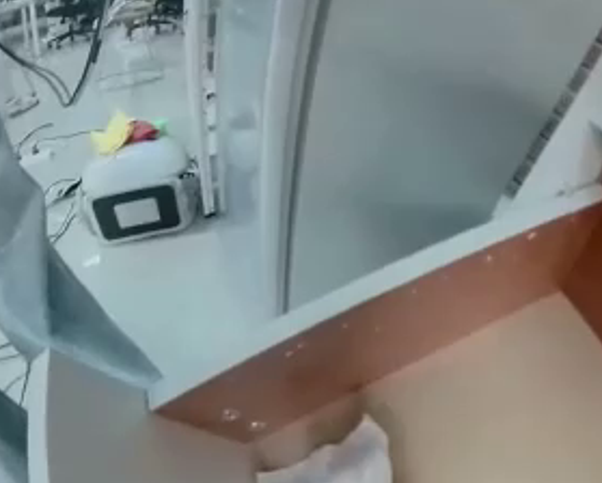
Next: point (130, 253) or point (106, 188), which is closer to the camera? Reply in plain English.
Looks like point (106, 188).
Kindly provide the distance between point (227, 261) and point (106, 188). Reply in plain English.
My estimate is 34.1 centimeters.
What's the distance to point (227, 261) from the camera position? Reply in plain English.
Estimated at 82.4 centimeters.
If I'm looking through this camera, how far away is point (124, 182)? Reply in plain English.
Somewhere near 79.8 centimeters.
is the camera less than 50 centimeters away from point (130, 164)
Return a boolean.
False
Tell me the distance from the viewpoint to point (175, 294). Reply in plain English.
81.3 centimeters.
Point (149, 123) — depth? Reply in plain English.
Looks like 81.6 centimeters.
